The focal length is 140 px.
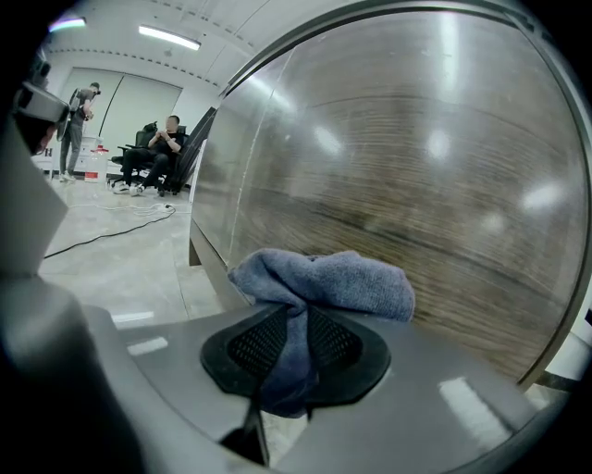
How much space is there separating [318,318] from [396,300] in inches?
2.01

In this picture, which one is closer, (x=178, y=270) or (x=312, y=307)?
(x=312, y=307)

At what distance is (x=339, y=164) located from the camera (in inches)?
3.73

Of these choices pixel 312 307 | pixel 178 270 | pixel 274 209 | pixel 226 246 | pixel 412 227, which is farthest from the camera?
pixel 178 270

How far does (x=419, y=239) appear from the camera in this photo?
6.3 cm

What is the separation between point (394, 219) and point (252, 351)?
0.112m

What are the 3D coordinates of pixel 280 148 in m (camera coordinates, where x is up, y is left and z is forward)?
(0.097, 0.023, 0.139)

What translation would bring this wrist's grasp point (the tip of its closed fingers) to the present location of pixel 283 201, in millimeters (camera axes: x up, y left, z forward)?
(86, 10, 25)

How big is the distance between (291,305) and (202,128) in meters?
2.929

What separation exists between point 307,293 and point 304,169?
10.1 centimetres

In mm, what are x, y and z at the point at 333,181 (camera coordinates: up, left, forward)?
(40, -24, 98)

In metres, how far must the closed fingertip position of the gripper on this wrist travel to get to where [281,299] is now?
0.014

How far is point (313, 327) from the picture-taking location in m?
0.091

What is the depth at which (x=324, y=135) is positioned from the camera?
0.341ft

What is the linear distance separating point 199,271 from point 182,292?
0.130 metres

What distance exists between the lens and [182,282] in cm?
38.2

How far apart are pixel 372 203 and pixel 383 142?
43mm

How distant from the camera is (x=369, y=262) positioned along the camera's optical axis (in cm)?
8.5

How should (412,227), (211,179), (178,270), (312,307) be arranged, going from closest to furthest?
(412,227)
(312,307)
(211,179)
(178,270)

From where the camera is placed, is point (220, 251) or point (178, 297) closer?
point (220, 251)

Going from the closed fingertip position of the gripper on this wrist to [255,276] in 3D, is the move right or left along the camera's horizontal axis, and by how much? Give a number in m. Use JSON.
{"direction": "left", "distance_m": 0.030}

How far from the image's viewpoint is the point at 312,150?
4.38 inches

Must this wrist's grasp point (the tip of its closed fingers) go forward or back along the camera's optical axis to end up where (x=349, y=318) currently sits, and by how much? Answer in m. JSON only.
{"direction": "back", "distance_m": 0.033}

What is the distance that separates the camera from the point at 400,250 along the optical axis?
7.0 centimetres

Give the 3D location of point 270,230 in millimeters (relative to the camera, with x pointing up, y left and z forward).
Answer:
(6, 32, 142)

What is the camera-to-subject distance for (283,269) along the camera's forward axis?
0.101m

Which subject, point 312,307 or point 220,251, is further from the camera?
point 220,251
